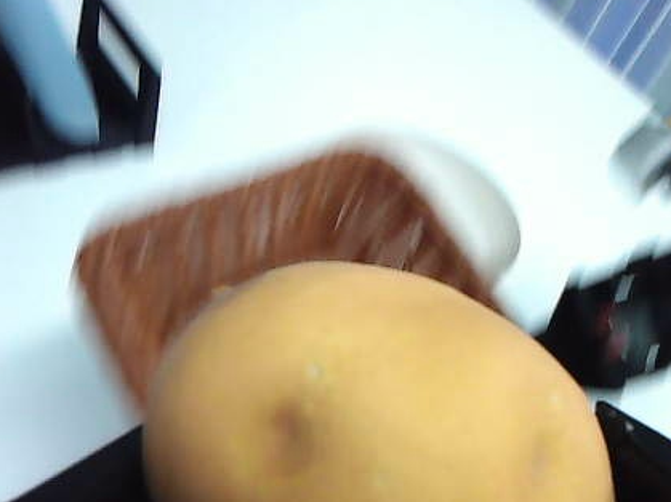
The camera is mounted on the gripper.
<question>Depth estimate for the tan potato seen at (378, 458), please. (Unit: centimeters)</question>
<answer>Approximately 8.2 cm.</answer>
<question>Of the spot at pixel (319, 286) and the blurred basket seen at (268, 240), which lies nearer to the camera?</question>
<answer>The spot at pixel (319, 286).</answer>
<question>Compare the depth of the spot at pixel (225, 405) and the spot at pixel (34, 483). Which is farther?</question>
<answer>The spot at pixel (34, 483).</answer>
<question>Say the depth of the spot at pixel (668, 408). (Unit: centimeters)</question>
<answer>Approximately 61.0 cm.</answer>
